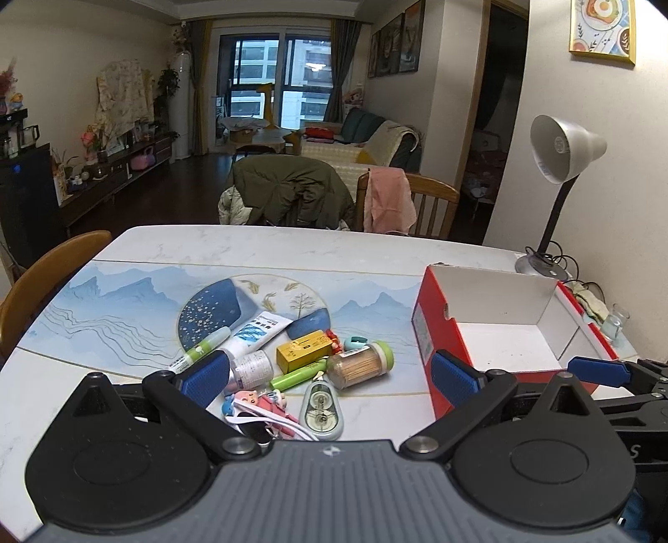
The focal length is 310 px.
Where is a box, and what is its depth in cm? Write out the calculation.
Position in the image: (293, 355)
Opposite edges: (298, 338), (309, 363)
Size in pixels = √((309 − 298)² + (363 − 338)²) = 27 px
True size ≈ 3.7 cm
Depth = focal length × true size ÷ size in pixels = 310 × 3.7 ÷ 27 = 42.5 cm
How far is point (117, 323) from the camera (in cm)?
43.6
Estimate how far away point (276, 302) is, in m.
0.530
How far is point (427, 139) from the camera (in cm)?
202.0
